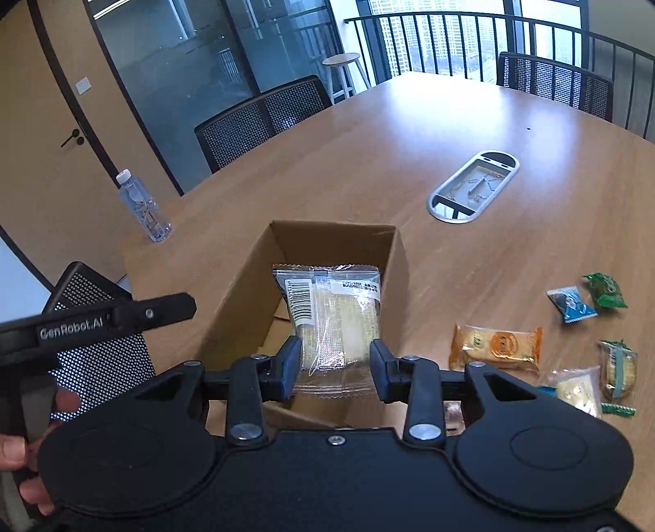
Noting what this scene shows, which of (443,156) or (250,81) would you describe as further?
(250,81)

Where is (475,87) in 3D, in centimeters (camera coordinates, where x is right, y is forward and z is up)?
(45.8, 79.6, 60.1)

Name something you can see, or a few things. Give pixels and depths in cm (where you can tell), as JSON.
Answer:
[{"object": "clear-wrapped pale cake packet", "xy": [334, 315]}, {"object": "blue packet", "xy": [571, 305], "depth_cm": 27.2}, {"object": "silver cable port", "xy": [472, 186]}, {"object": "orange packet", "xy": [497, 346], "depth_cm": 27.5}]

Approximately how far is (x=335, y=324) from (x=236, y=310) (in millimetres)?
193

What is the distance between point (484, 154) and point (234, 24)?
2.009m

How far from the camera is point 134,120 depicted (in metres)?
1.426

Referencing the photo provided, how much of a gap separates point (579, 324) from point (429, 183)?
1.134ft

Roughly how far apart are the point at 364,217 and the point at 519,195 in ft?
0.901

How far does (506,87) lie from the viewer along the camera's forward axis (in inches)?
33.21

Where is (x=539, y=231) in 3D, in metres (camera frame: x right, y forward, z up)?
(0.304, 0.383, 0.058)

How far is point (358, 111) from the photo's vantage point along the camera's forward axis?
31.98 inches

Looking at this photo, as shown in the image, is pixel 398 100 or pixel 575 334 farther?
pixel 398 100

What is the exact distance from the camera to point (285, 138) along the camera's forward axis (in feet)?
2.594

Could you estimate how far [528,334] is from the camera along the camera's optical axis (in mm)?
274

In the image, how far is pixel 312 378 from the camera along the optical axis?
0.446 ft

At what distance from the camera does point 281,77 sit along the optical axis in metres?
1.971

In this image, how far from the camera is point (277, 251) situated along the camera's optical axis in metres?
0.382

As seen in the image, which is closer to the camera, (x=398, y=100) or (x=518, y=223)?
(x=518, y=223)
